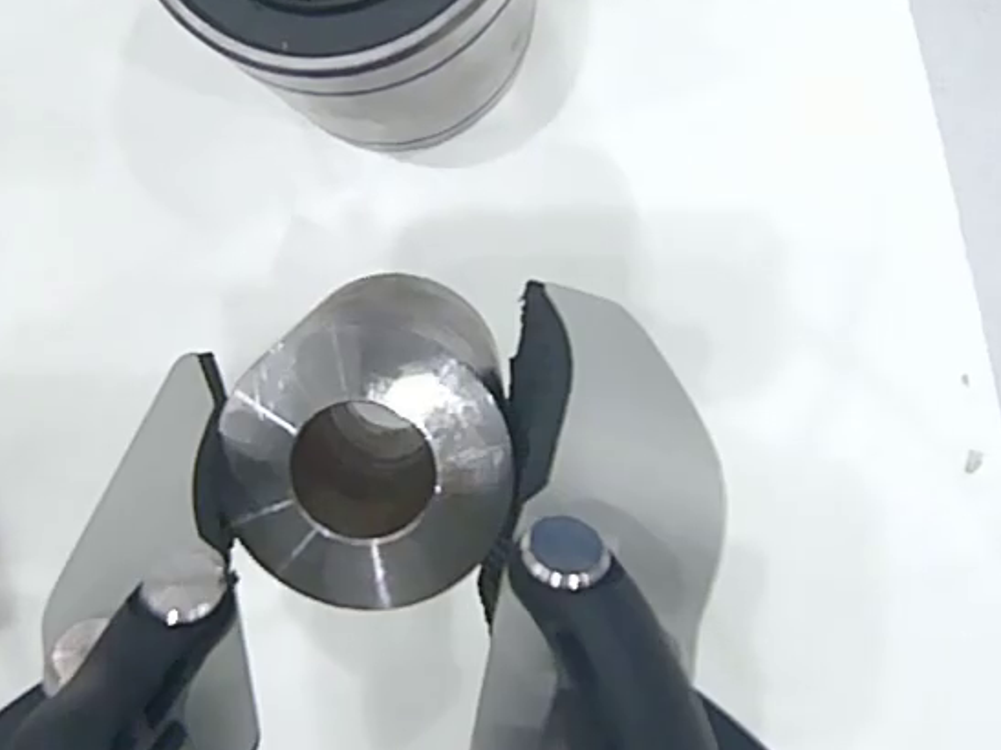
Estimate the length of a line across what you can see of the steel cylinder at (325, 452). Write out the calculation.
Actual size ~ 3.3 cm
Endpoints: (228, 470), (506, 421)
Apparent size = sqrt((506 - 228)**2 + (470 - 421)**2) = 282 px
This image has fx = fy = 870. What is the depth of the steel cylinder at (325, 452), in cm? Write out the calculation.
Distance = focal length * actual size / apparent size = 870 * 3.3 / 282 = 10.2 cm
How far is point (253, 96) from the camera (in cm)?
16.9
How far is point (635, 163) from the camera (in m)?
0.158
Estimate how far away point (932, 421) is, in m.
0.154
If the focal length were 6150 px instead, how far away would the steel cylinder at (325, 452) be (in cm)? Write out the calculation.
Distance = focal length * actual size / apparent size = 6150 * 3.3 / 282 = 72.0 cm
